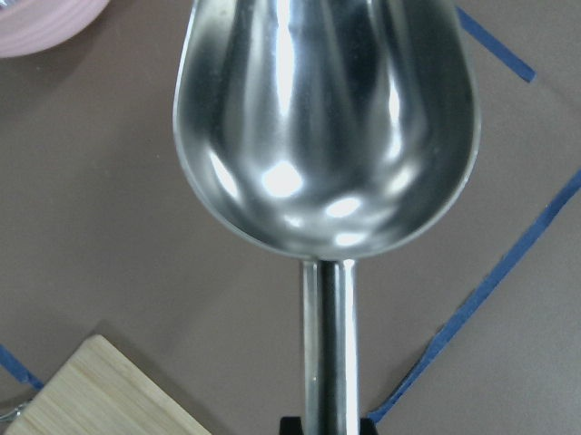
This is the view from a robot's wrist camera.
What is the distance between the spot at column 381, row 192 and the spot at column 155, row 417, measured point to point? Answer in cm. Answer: approx 22.5 cm
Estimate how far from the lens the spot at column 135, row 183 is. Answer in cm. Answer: 29.7 cm or so.
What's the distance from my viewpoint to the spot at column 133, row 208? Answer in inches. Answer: I'd say 11.7 in.
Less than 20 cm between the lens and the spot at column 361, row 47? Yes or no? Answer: yes
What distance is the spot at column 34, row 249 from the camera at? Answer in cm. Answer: The depth is 29.5 cm.
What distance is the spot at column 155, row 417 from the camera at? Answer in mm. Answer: 274 mm or so.
